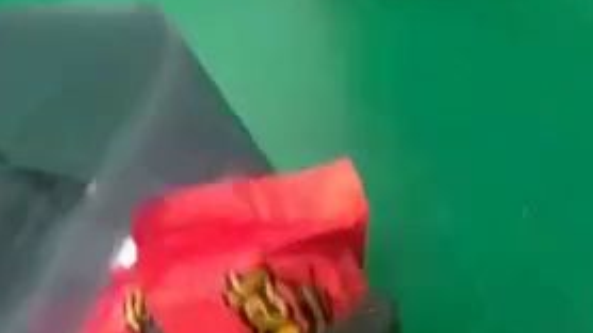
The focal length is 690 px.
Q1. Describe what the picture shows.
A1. A blurry close-up shows a bright red item with yellow and black markings beside a grey, translucent-looking object, against a green surface.

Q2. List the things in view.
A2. Red item with yellow-and-black markings, grey translucent object, green surface

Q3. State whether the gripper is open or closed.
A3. The gripper can't be seen clearly enough to tell whether it is open or closed.

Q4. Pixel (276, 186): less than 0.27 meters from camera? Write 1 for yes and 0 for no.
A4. 1

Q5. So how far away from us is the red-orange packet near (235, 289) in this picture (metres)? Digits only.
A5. 0.147

